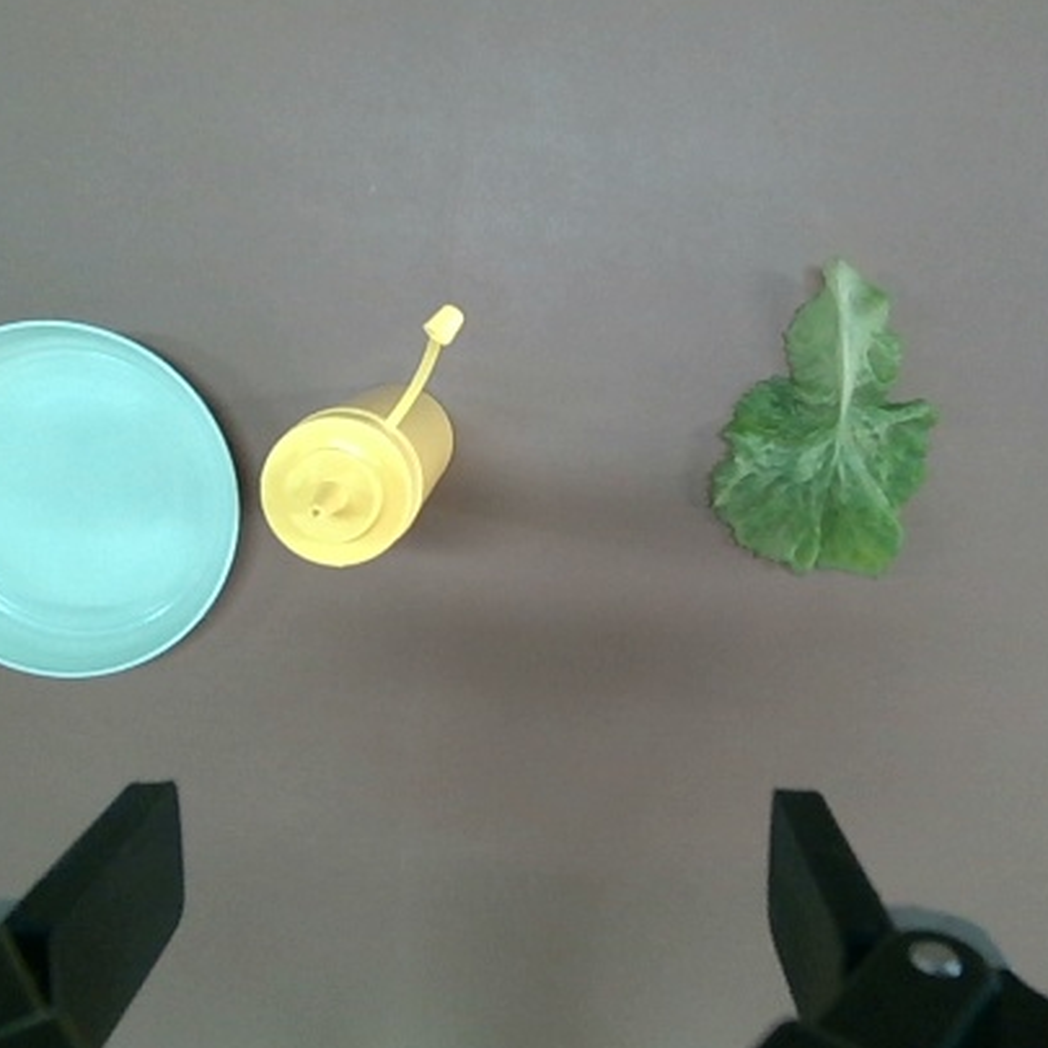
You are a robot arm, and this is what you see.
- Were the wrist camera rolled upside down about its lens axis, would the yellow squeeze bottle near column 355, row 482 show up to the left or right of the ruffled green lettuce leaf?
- Right.
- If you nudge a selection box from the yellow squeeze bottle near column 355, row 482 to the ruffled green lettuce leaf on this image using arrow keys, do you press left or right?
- Right.
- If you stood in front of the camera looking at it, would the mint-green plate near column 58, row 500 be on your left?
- No.
